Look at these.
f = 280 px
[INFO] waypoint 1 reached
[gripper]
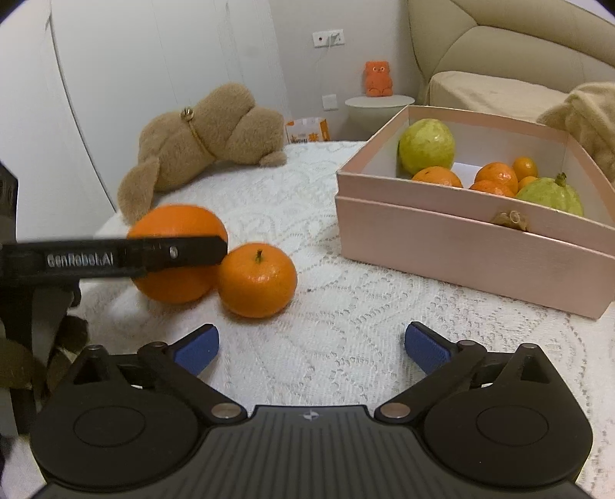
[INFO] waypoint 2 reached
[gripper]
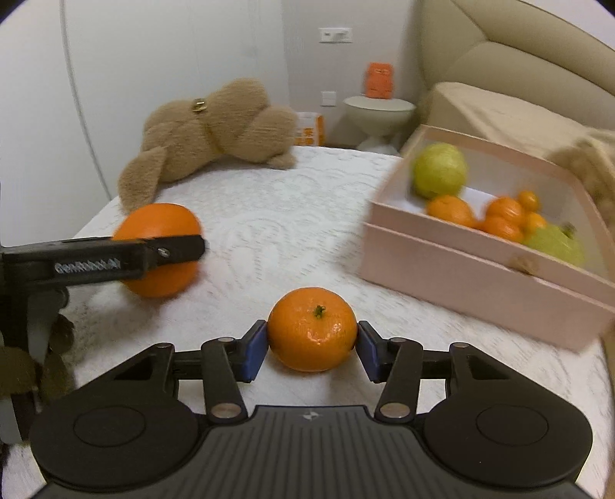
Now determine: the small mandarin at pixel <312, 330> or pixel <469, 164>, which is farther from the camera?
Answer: pixel <469, 164>
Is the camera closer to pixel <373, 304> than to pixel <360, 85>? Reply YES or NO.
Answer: YES
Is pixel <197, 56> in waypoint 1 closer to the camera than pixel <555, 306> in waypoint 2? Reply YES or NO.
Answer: NO
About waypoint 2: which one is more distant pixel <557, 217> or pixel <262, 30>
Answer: pixel <262, 30>
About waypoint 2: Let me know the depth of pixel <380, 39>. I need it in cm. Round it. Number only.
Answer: 127
